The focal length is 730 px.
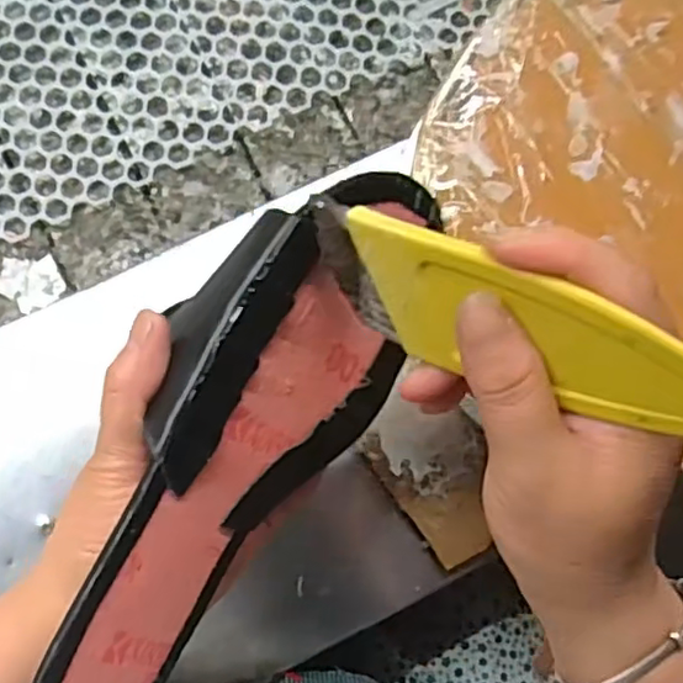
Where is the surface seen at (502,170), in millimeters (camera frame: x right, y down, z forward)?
(74, -74, 379)

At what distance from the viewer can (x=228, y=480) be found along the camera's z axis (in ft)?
0.834

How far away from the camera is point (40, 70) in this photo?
458mm

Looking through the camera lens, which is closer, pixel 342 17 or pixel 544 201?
pixel 544 201

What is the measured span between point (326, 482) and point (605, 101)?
0.233 m

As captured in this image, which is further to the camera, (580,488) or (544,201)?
(544,201)

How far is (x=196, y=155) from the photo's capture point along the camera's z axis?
46.2 cm

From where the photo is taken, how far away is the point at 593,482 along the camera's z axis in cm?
22.3

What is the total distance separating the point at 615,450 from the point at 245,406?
0.119m

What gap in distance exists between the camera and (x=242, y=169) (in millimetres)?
468

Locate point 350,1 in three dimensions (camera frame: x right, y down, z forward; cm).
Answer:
(0.1, -20.0, 50.1)

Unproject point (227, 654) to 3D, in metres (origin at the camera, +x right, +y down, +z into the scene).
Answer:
(-0.063, 0.173, 0.366)

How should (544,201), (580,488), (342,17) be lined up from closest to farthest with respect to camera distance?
(580,488), (544,201), (342,17)

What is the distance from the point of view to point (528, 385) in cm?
22.2

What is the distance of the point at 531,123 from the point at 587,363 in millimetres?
200

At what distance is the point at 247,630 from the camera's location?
0.373 meters

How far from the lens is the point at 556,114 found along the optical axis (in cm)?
39.0

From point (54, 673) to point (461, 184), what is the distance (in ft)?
0.924

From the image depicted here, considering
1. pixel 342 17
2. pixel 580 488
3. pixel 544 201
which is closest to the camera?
pixel 580 488

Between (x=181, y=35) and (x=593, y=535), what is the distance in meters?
0.391

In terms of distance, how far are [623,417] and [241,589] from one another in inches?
9.35

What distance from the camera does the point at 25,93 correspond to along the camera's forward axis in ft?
1.488
